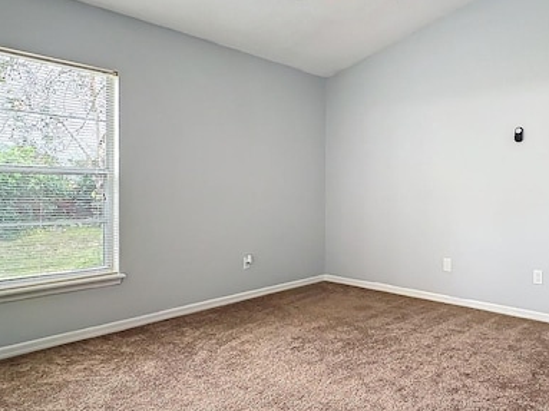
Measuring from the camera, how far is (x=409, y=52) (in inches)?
191

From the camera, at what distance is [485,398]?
2.50 meters

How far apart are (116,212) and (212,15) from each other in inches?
73.8

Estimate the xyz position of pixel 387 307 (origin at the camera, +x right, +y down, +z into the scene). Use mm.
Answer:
(1117, 993, 4453)

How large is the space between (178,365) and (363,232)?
2.91 meters

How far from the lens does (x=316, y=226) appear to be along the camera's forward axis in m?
5.62

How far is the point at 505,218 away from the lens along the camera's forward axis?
4.20 meters

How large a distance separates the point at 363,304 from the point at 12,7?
3.85 meters

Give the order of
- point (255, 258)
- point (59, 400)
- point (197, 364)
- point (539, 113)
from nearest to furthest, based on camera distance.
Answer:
point (59, 400), point (197, 364), point (539, 113), point (255, 258)

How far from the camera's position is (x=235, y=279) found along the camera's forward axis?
4772 mm

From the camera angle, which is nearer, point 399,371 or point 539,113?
point 399,371

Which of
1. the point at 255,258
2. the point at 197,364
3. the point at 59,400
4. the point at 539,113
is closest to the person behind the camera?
the point at 59,400

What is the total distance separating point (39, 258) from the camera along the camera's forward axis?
343 centimetres

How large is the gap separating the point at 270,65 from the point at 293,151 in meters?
1.00

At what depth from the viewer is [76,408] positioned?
2.50 metres

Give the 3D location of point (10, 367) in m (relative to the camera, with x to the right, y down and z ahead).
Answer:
(-1.70, 1.05, 3.08)

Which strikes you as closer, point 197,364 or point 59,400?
point 59,400

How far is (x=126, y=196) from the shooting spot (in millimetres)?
3858

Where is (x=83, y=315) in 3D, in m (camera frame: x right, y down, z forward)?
(-1.47, 0.85, 3.64)

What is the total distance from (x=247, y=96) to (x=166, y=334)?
2486 millimetres

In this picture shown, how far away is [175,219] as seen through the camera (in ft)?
13.8

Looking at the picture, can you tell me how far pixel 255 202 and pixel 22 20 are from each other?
2.62 metres

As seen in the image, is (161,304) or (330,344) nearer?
(330,344)
